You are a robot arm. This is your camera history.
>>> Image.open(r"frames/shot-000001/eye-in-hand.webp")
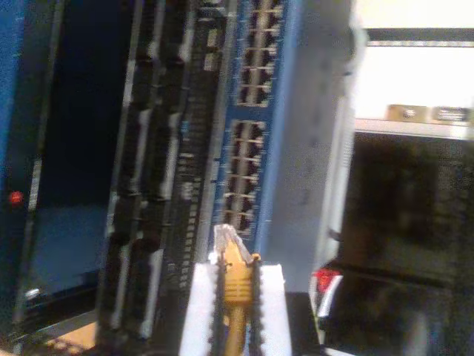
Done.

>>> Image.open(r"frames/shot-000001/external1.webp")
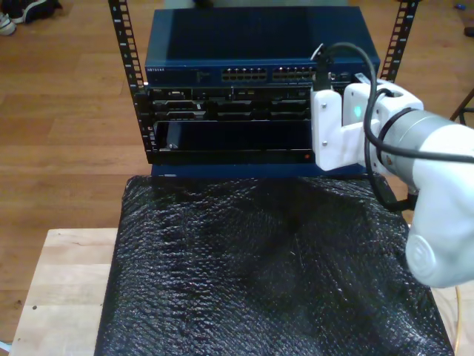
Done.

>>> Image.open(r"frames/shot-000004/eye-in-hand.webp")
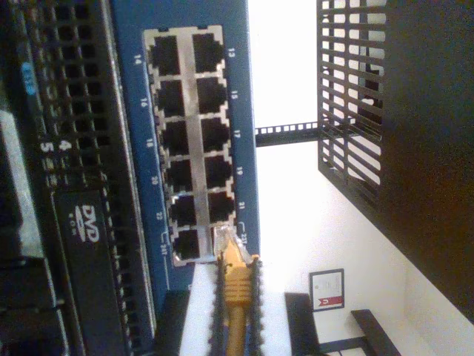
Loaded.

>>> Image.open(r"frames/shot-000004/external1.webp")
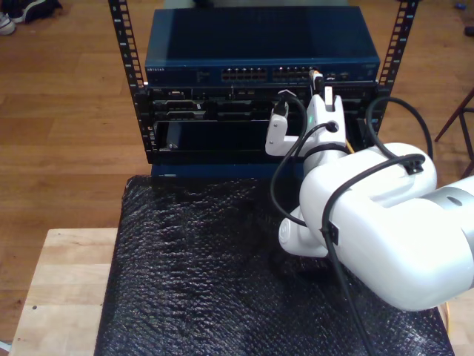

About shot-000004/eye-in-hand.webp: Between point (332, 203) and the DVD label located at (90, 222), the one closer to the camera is the DVD label located at (90, 222).
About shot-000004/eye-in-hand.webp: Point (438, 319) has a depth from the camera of 3.09m.
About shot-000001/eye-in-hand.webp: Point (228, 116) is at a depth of 0.35m.
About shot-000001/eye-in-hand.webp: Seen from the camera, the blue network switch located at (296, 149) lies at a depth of 0.40m.
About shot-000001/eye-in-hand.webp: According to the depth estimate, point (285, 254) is 0.41m from the camera.
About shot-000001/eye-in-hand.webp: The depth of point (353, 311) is 1.01m.
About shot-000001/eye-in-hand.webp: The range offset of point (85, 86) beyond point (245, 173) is 0.12m.
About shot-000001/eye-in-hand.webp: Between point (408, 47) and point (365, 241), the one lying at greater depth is point (365, 241).
